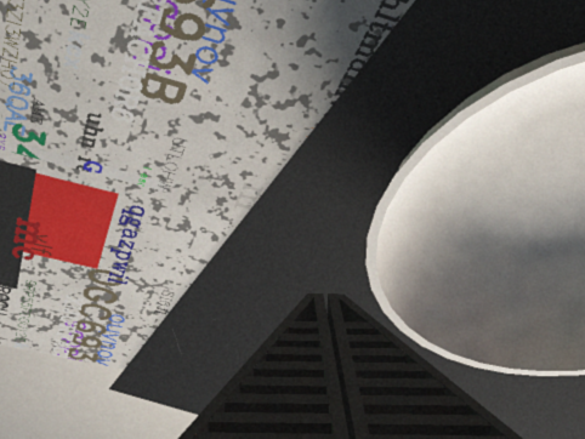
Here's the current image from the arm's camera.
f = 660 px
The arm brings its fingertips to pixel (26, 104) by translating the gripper 85 millimeters to the left, 11 millimeters up and 99 millimeters forward.
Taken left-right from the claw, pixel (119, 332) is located 74 millimeters to the left.
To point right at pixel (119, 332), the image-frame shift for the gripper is down.
